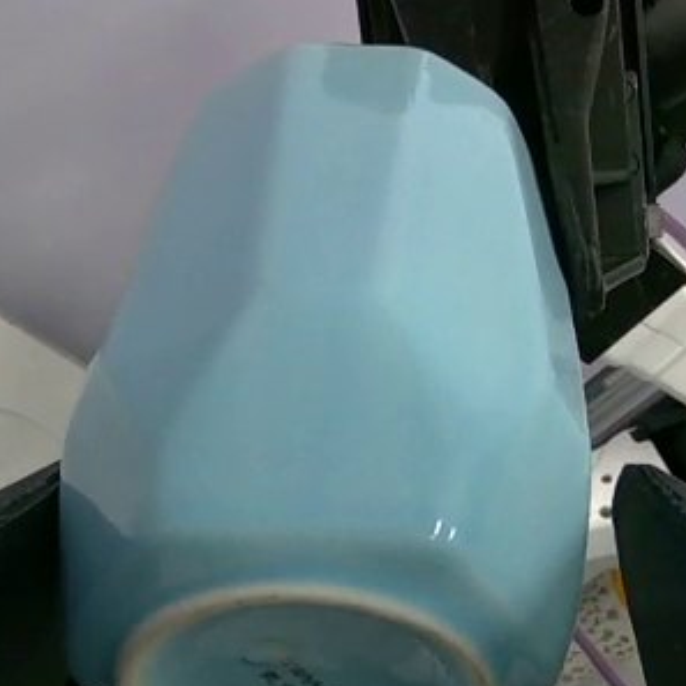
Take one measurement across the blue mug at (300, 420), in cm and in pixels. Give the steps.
Physical size ≈ 6.9 cm
Edges: (72, 420), (585, 420)
Apparent size = 585 - 72 = 513 px
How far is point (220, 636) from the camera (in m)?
0.10
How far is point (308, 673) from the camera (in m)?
0.11
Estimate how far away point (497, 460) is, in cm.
10.6
